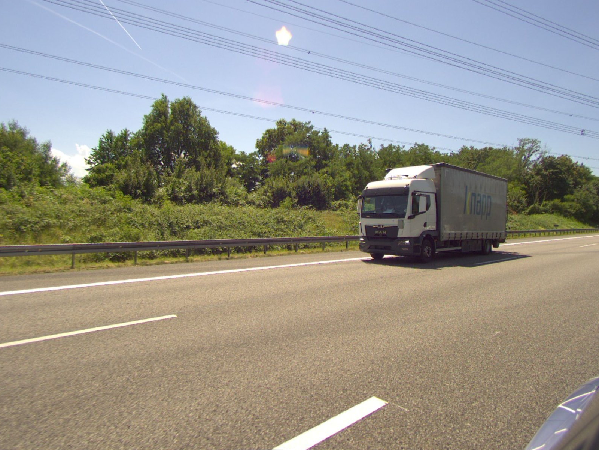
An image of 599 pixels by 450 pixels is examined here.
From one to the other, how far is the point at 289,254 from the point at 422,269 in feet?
19.9

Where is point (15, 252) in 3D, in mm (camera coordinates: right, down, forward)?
(-8096, 767, 10064)

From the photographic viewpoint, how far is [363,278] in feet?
32.1

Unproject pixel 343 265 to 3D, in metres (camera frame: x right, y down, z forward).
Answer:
(1.42, 1.29, 12.46)

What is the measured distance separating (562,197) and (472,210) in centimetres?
8287

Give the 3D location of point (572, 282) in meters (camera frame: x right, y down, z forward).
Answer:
(6.61, 1.34, 9.58)

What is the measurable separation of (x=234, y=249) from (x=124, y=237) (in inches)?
197

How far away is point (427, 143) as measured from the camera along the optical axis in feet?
214

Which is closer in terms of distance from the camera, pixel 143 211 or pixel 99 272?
pixel 99 272

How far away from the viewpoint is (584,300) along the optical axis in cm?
750

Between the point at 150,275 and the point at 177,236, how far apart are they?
7.04m

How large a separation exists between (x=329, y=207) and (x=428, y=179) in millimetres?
20757

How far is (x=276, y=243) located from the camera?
769 inches

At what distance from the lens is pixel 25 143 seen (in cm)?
3386

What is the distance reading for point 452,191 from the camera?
1517cm

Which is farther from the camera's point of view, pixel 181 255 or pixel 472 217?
pixel 472 217

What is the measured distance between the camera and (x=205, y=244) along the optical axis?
567 inches

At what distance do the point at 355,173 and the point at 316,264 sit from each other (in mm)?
51235

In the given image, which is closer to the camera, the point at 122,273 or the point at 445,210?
the point at 122,273

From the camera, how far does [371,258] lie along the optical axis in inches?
588

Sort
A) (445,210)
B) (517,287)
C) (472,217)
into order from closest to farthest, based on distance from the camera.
(517,287) → (445,210) → (472,217)

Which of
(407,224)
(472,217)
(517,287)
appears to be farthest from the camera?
(472,217)

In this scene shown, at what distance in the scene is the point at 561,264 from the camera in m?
13.5
